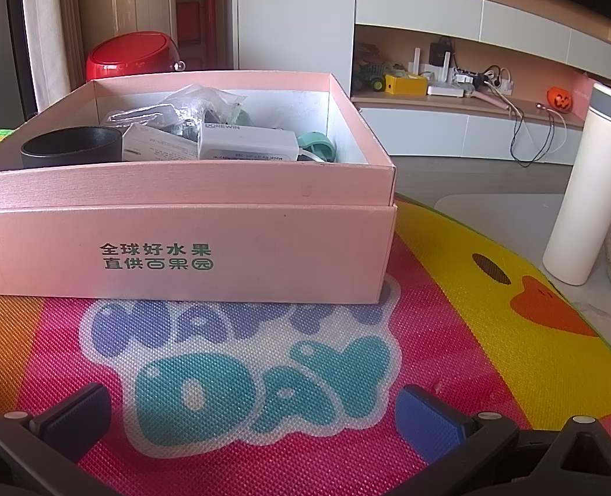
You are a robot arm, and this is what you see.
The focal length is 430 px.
The straight-line distance between the surface at column 258, row 41 and the surface at column 415, row 341 is 152.9 cm.
From the viewpoint of this photo, the surface at column 415, row 341 is 18.2 cm away.
Looking through the camera, the surface at column 84, row 282 is about 18.2 cm away.
The camera sees the surface at column 597, row 239 at a depth of 41.4 cm.
From the lens, the surface at column 258, row 41 is about 146.7 cm away.
Between the surface at column 407, row 95 and the surface at column 287, row 137, the nearer to the camera turns out to be the surface at column 287, row 137.
